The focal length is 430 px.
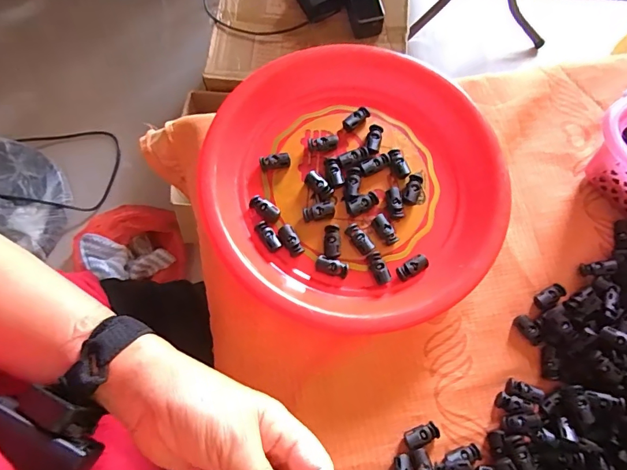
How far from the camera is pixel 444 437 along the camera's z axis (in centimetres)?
34.4

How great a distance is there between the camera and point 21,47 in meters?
1.07

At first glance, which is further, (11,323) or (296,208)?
(296,208)

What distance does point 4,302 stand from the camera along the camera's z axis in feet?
0.89

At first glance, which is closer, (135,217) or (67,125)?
(135,217)

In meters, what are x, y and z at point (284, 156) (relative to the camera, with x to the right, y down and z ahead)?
(-0.025, -0.069, 0.382)

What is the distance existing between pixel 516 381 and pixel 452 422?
0.06 metres

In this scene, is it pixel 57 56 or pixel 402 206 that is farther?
pixel 57 56

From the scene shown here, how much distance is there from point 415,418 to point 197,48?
1018 mm

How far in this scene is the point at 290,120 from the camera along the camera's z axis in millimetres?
414

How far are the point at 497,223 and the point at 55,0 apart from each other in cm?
121.7

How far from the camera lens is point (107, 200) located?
3.066ft

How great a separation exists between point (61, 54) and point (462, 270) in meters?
1.18

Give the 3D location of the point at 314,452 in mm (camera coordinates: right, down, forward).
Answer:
(1, 133, 265)

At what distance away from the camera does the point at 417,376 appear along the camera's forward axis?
35.8 centimetres

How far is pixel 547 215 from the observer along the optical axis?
41.0 centimetres

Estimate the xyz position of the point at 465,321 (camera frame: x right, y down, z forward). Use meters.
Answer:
(0.131, 0.075, 0.374)

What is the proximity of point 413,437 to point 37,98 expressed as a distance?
1.17m

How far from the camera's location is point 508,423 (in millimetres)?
345

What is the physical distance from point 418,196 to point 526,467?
0.742 ft

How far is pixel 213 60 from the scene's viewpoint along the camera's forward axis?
0.80 m

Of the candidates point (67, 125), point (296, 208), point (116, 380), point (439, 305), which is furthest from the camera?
point (67, 125)

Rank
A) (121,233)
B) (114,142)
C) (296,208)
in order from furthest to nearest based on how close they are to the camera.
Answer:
(114,142), (121,233), (296,208)
